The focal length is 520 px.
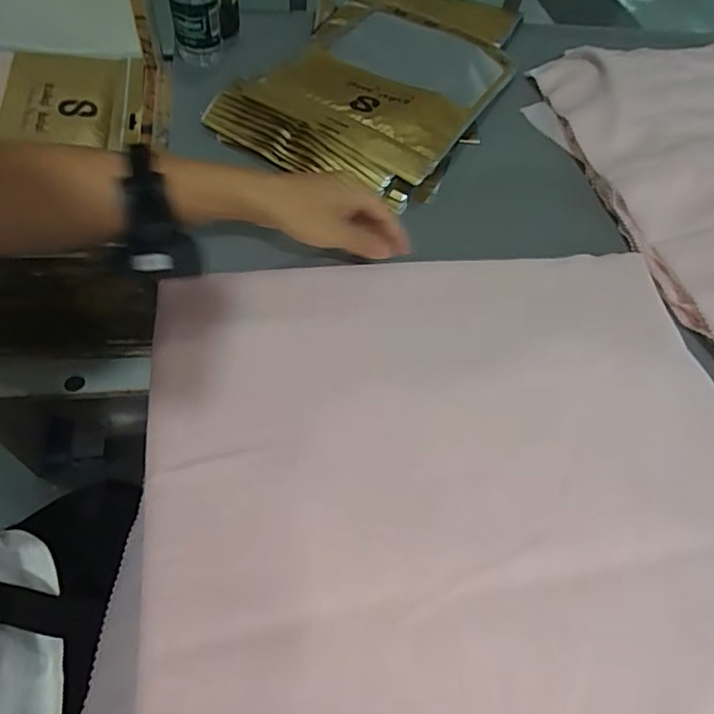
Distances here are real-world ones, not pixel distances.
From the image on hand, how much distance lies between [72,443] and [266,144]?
2.573 ft

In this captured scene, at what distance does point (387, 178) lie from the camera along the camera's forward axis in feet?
1.895

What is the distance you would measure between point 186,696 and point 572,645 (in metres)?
0.262

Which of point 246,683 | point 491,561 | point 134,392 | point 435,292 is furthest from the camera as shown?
point 134,392

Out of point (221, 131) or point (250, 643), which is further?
point (221, 131)

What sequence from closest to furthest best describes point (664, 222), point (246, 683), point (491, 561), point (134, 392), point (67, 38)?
point (246, 683) < point (491, 561) < point (664, 222) < point (67, 38) < point (134, 392)

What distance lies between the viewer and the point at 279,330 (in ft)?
1.587

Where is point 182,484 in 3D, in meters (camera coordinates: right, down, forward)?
(-0.131, 0.096, 0.399)

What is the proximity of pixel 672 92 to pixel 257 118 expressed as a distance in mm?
569

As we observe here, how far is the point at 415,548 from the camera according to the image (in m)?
0.393

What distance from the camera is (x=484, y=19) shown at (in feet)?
2.652

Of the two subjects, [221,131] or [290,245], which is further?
[221,131]

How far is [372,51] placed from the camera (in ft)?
2.429

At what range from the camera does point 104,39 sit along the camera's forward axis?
2.149ft

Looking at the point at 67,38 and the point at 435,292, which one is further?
the point at 67,38

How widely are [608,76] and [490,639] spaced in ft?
2.389

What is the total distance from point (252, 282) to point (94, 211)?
0.484 feet

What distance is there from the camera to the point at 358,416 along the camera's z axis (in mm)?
455

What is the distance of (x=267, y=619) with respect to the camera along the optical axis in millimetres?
364

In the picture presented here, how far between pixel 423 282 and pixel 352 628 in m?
0.313

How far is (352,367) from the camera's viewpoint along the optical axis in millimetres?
478

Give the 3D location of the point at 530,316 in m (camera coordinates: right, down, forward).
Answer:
(0.172, -0.041, 0.510)

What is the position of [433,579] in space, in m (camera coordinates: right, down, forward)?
(0.056, 0.161, 0.379)
